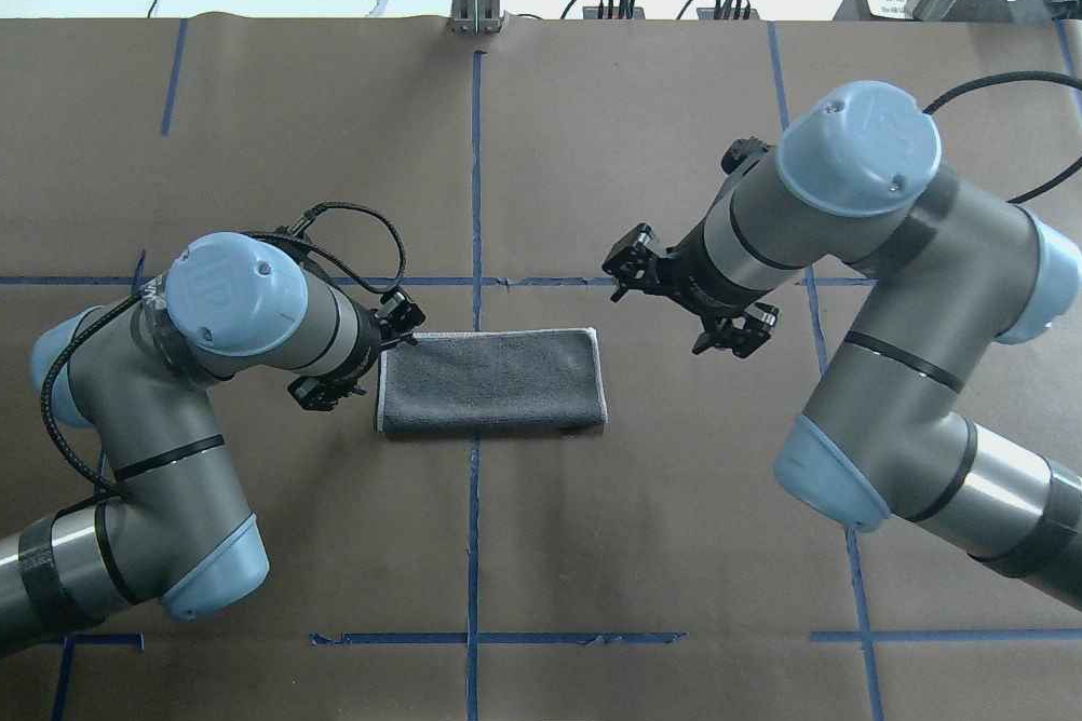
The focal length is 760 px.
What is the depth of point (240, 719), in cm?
73.0
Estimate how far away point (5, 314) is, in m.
0.874
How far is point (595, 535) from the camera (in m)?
0.793
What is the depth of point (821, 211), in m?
0.441
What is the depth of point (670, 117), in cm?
98.6
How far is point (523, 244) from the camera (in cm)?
91.9
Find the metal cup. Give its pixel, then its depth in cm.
(928, 2), 107.7 cm
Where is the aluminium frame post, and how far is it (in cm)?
(475, 8), 99.2 cm
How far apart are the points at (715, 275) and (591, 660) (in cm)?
41.0
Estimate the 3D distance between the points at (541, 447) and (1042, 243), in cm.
49.5
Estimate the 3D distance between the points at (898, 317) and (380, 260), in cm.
59.7
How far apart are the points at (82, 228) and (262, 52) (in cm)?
33.2
